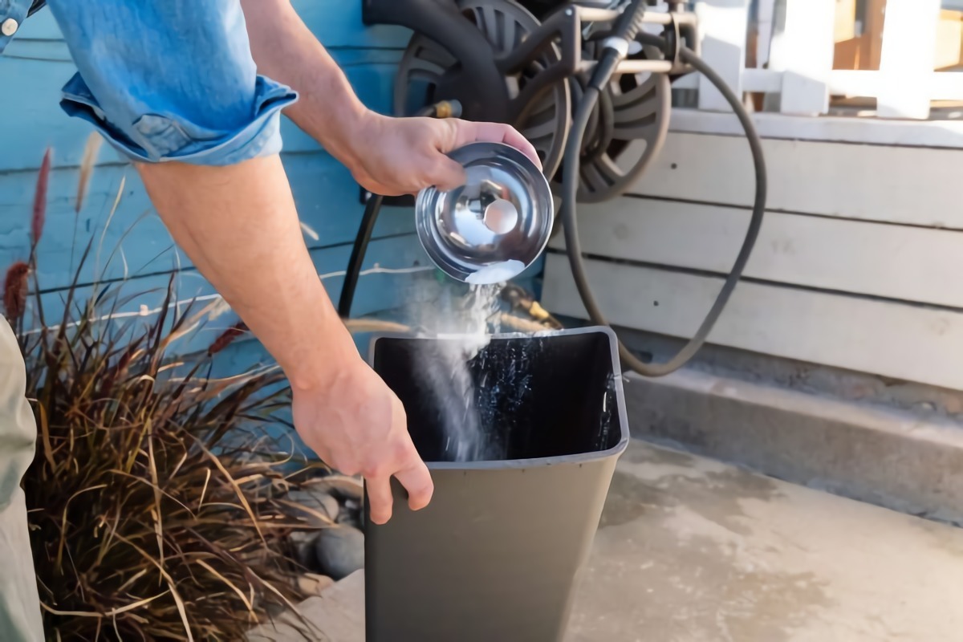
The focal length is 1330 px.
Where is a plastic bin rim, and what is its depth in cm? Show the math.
Pixel: (535, 460)
Edges: (367, 363), (626, 418)
Apparent size = √((626 − 367)² + (418 − 363)²) = 265 px
True size ≈ 21.4 cm
Depth = focal length × true size / apparent size = 1330 × 21.4 / 265 = 107.4 cm
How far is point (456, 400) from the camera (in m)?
1.300
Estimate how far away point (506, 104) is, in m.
1.643
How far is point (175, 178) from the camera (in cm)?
83.0
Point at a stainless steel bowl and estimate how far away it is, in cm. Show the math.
Pixel: (487, 216)
Edges: (444, 271), (530, 160)
Apparent size = √((530 − 444)² + (271 − 160)²) = 140 px
True size ≈ 12.9 cm
Depth = focal length × true size / apparent size = 1330 × 12.9 / 140 = 122.5 cm
